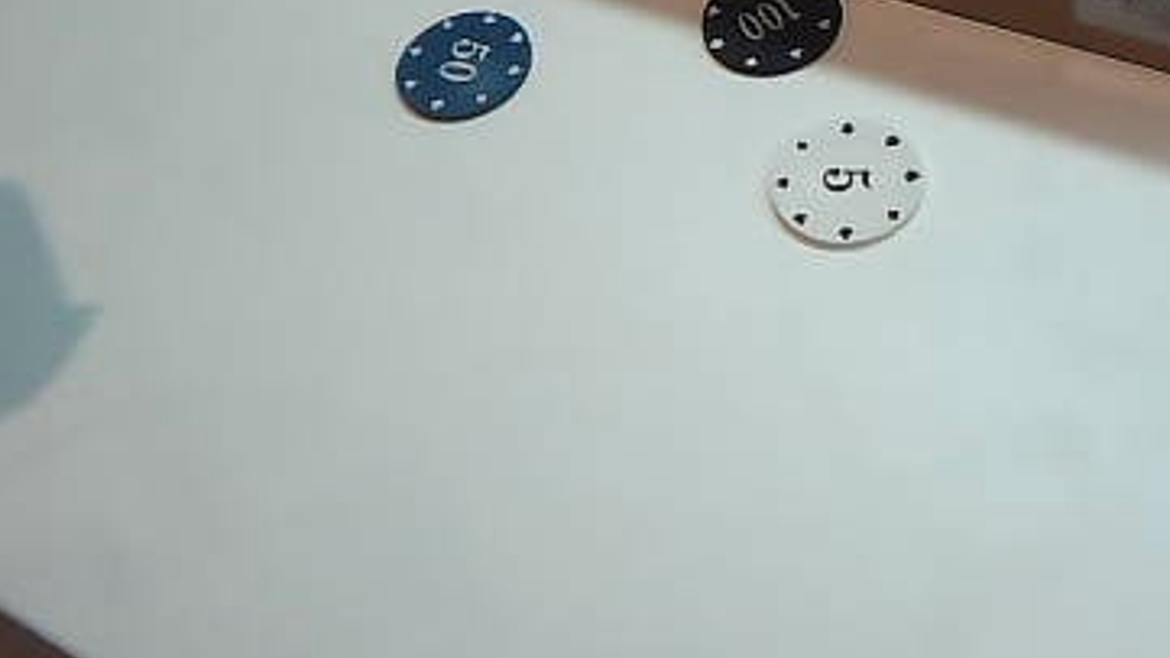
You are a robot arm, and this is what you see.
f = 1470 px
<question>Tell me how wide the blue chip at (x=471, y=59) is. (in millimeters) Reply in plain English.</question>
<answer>Measured across, the blue chip at (x=471, y=59) comes to 39 mm.</answer>
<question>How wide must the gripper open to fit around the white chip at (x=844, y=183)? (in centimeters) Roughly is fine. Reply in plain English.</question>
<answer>To fit around the white chip at (x=844, y=183), the fingers should spread 4 cm.</answer>
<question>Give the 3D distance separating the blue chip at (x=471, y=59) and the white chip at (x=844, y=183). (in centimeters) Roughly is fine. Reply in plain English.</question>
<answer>The segment joining the blue chip at (x=471, y=59) and the white chip at (x=844, y=183) has a length of 12 cm.</answer>
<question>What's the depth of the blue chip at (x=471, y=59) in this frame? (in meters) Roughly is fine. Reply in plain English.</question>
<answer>In camera coordinates, the blue chip at (x=471, y=59) has a depth of 0.41 m.</answer>
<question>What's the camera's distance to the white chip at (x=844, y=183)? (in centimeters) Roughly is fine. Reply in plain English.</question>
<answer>In this image, the depth of the white chip at (x=844, y=183) is roughly 37 cm.</answer>
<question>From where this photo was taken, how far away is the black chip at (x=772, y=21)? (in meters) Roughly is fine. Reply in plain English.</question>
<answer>Relative to the camera, the black chip at (x=772, y=21) sits at a depth of 0.40 m.</answer>
